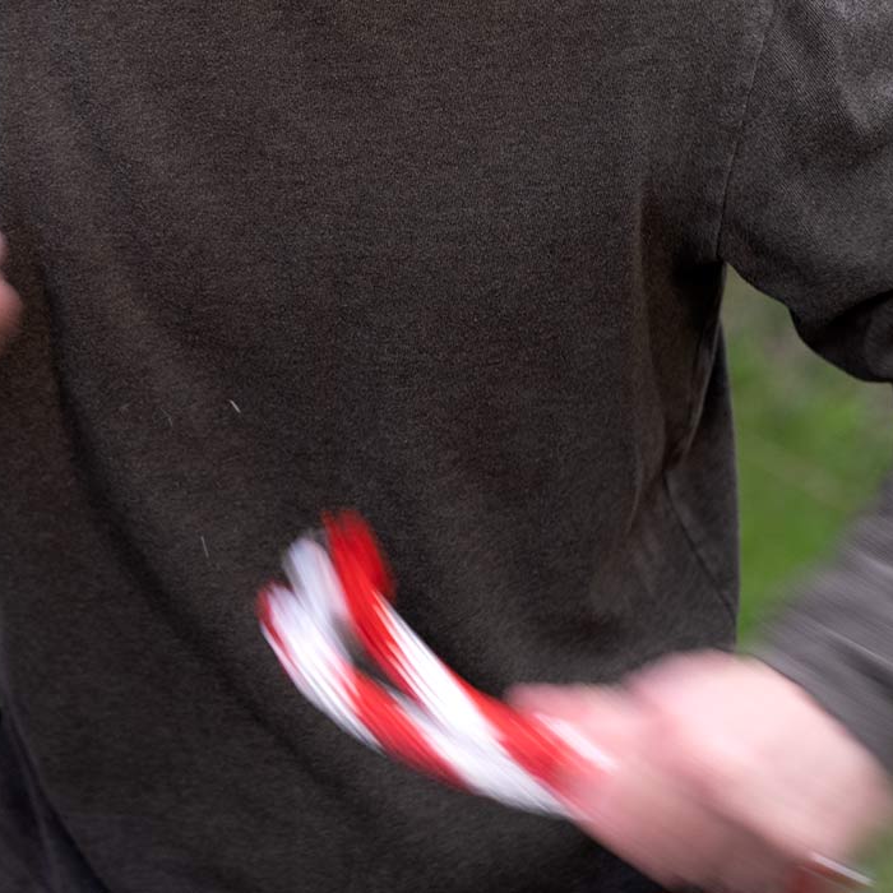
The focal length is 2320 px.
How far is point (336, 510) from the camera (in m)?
1.15
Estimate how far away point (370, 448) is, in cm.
112.9
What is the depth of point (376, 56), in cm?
105.6
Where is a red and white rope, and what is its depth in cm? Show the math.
Pixel: (412, 674)
Endpoints: (283, 567), (565, 815)
Span in pixels = sqrt((565 - 283)^2 + (815 - 567)^2) = 376 px
Actual span: about 17.0 cm
Distance = focal length * actual span / span in pixels = 2320 * 17.0 / 376 = 104.9 cm
